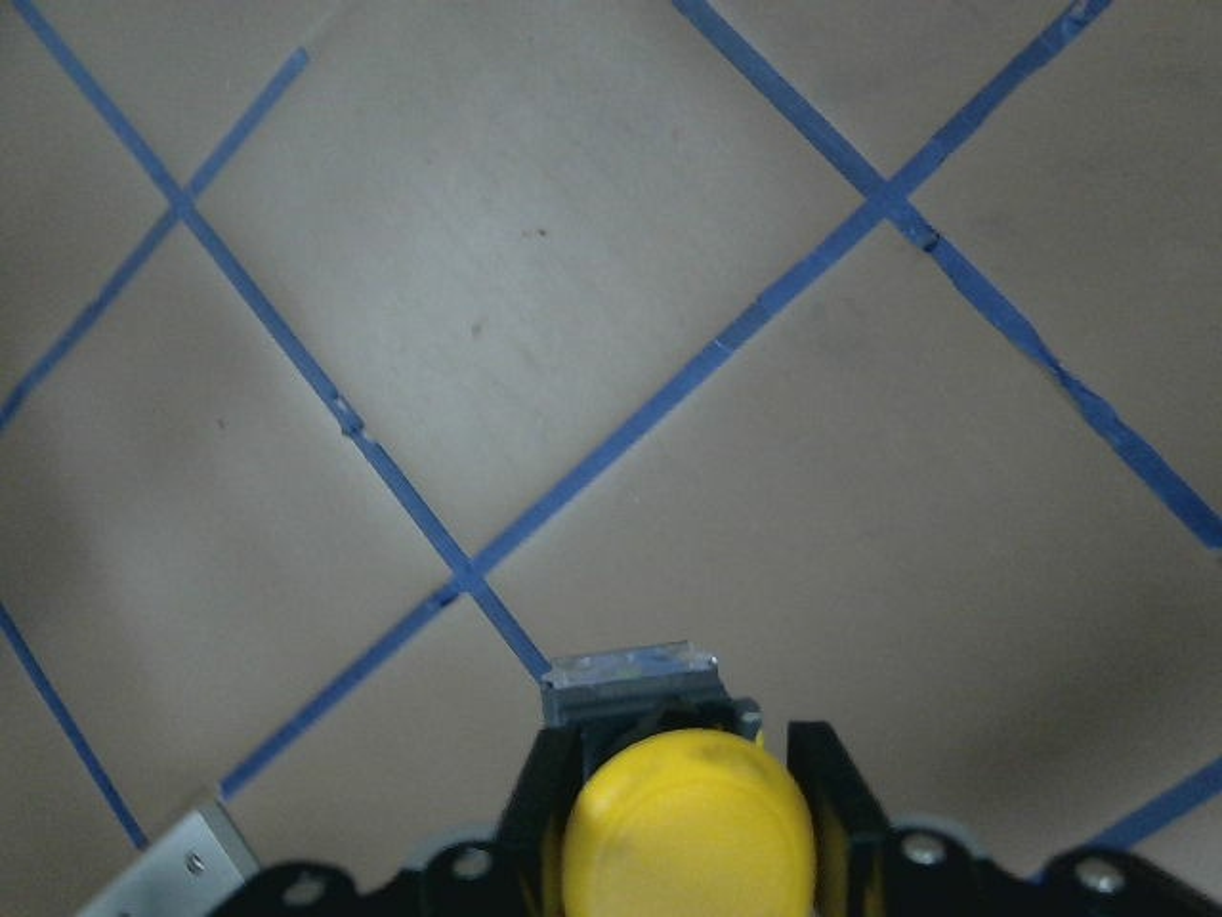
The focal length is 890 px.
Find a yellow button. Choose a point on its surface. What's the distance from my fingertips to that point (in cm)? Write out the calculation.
Where the fingertips would meet: at (680, 778), depth ≈ 16.0 cm
Yellow button: at (690, 822), depth ≈ 13.1 cm
Ahead = object depth - fingertip depth = 13.1 - 16.0 = -2.9 cm
Right of the fingertips ≈ -0.1 cm
Down from the fingertips ≈ -0.4 cm
Straight-line distance = sqrt(ahead^2 + right^2 + down^2) = sqrt((-2.9)^2 + (-0.1)^2 + (-0.4)^2) = 2.9 cm
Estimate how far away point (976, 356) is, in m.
0.338
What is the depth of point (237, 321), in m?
0.446
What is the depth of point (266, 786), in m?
0.449
